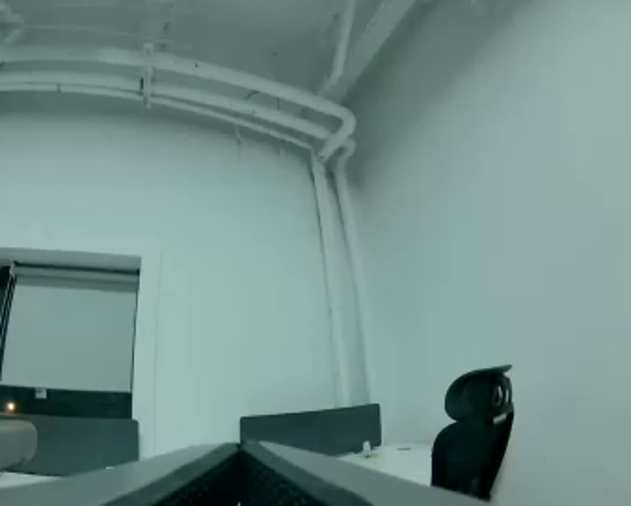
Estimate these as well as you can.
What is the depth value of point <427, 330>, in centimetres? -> Its depth is about 150.8 cm.
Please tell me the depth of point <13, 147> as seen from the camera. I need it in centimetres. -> Close to 104.0 cm.
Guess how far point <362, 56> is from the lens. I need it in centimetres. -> It's about 208.4 cm away.
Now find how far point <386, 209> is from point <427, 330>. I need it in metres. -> About 0.832 m.
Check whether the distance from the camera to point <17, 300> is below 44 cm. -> No.
